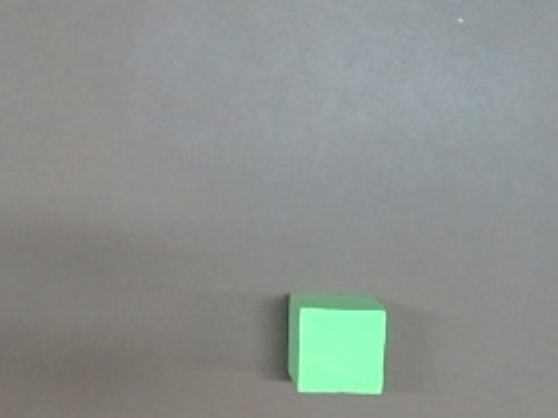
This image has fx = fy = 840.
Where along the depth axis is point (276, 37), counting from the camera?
24 inches.
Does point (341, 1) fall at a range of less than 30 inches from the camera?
Yes.
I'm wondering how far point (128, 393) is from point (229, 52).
10 inches.
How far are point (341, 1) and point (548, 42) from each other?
6 inches.
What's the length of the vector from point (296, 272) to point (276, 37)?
7 inches.
